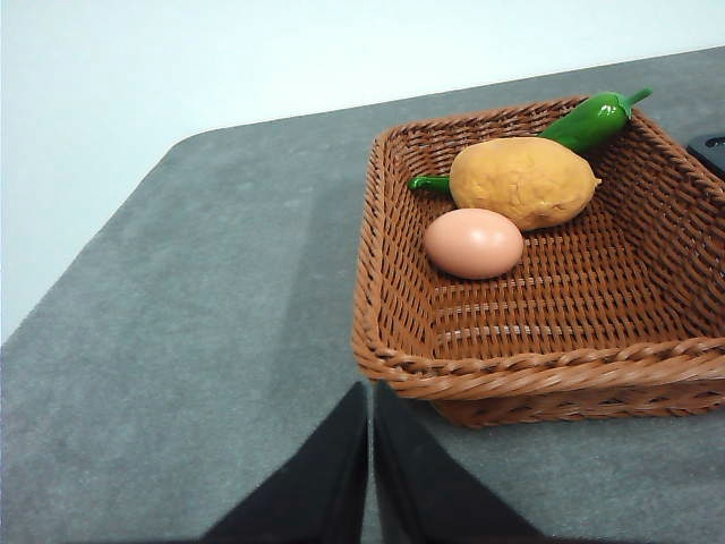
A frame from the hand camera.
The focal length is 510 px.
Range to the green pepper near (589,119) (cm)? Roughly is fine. It's about 36 cm away.
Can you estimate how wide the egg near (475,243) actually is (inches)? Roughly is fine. My estimate is 2 in.
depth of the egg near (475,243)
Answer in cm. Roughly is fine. The camera is 30 cm from the egg near (475,243).
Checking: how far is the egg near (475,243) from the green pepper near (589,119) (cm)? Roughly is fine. Close to 14 cm.
